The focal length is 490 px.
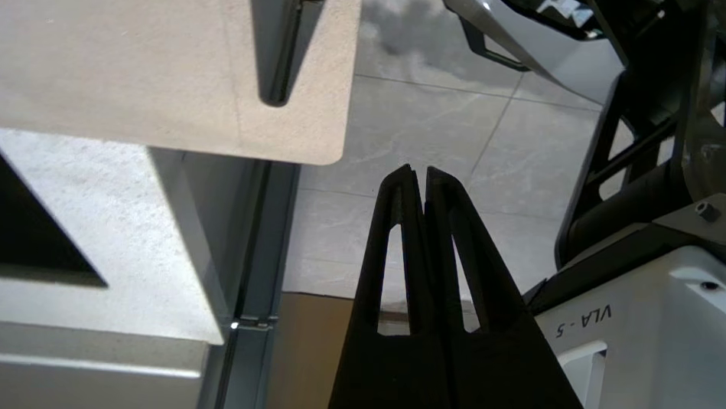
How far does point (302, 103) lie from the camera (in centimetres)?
26.7

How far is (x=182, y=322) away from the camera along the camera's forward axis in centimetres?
62.4

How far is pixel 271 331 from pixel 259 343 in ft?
0.08

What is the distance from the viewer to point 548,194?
68.57 inches

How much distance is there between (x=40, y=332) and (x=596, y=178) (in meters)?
0.78

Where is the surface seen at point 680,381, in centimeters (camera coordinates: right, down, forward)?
(19.8, 11.1, 30.2)

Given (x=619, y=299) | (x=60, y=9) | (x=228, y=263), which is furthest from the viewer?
(x=228, y=263)

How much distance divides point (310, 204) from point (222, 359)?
1.26 m

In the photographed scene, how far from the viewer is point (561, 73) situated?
1000 millimetres

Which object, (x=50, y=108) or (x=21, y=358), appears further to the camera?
(x=21, y=358)

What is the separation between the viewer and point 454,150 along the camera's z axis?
161.4cm

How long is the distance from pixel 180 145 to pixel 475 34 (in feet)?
2.79

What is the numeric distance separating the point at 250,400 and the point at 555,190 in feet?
4.45

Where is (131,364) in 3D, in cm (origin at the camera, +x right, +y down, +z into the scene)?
(-31.4, 21.7, 67.4)

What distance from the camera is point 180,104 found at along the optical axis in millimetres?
272

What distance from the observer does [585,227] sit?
0.50 metres

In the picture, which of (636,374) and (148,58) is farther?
(636,374)

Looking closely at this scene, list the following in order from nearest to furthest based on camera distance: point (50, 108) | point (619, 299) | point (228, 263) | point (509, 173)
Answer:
point (50, 108) → point (619, 299) → point (228, 263) → point (509, 173)

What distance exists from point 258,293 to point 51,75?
1.797 ft

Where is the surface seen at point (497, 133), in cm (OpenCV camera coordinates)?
(41.5, -21.9, 151.7)

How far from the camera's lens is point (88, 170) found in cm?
34.2

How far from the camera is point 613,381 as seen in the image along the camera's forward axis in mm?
329

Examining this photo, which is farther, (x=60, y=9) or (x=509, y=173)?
(x=509, y=173)
